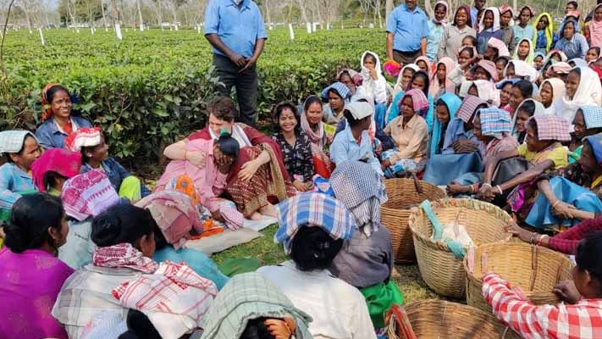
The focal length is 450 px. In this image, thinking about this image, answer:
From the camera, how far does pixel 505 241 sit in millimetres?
3198

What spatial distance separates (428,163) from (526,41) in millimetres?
4743

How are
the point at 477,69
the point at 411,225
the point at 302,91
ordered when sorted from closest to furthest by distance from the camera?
1. the point at 411,225
2. the point at 477,69
3. the point at 302,91

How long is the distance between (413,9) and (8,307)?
7.39 metres

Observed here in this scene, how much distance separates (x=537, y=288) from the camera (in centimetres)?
323

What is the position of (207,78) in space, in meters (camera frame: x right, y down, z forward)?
(-1.27, -1.24, 6.15)

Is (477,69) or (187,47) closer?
(477,69)

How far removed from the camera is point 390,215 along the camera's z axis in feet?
12.3

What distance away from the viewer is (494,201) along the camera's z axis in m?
4.55

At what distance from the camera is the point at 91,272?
222 cm

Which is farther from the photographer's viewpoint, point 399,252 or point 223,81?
point 223,81

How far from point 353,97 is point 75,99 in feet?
12.6

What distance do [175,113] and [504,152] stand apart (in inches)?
156

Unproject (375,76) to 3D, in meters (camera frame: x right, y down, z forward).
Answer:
(1.25, -1.55, 7.54)

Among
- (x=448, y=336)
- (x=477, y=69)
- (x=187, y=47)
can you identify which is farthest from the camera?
(x=187, y=47)

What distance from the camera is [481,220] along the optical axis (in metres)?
3.76

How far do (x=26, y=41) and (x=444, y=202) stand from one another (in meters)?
29.1

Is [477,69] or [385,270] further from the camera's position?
[477,69]

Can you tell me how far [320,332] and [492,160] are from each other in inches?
120

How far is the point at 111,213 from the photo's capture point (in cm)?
228

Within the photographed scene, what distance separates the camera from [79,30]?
163 feet

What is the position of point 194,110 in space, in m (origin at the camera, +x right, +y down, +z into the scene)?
(-1.47, -0.81, 6.22)

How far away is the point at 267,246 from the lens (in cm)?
427
